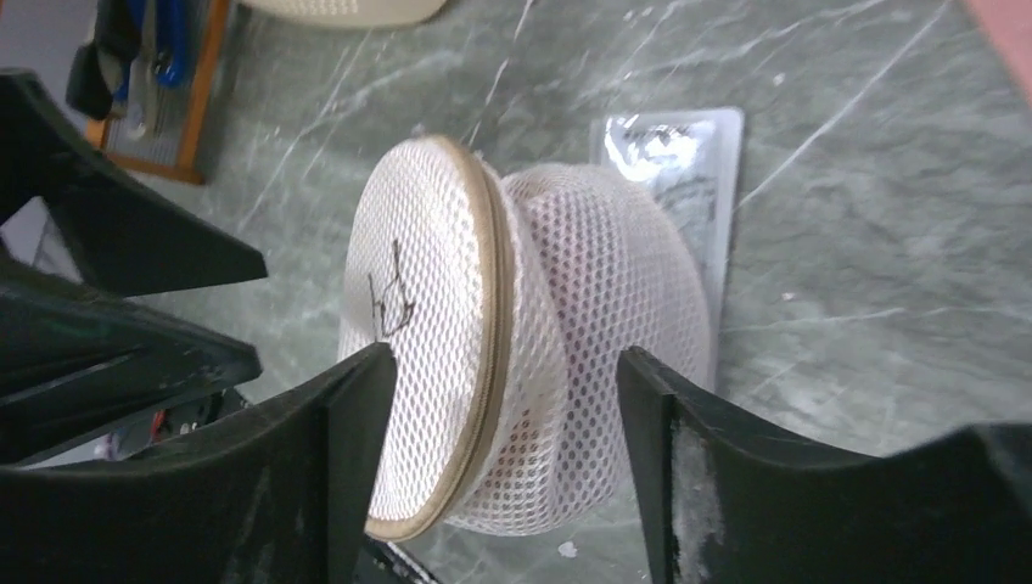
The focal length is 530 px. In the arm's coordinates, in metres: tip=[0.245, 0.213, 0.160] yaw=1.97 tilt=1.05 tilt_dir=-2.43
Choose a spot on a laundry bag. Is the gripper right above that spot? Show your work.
Laundry bag: at (521, 273)
Going straight down, the gripper lands at: (544, 354)
Gap right in the image ~ -0.004 m
Gap up in the image ~ 0.026 m
Image right, in the arm's axes = (cos(yaw), sin(yaw)) = (cos(1.97), sin(1.97)) = (-0.389, 0.921)
Image up, in the arm's axes = (-sin(yaw), cos(yaw)) = (-0.921, -0.389)
Move = gap right * image right + gap up * image up = -0.004 * (-0.389, 0.921) + 0.026 * (-0.921, -0.389) = (-0.022, -0.014) m
Target = tip + move = (0.245, 0.213) + (-0.022, -0.014) = (0.223, 0.199) m
Length of the move = sqrt((-0.022)**2 + (-0.014)**2) = 0.026 m
Lined up (within 0.02 m)? 0.026 >= 0.02, so no
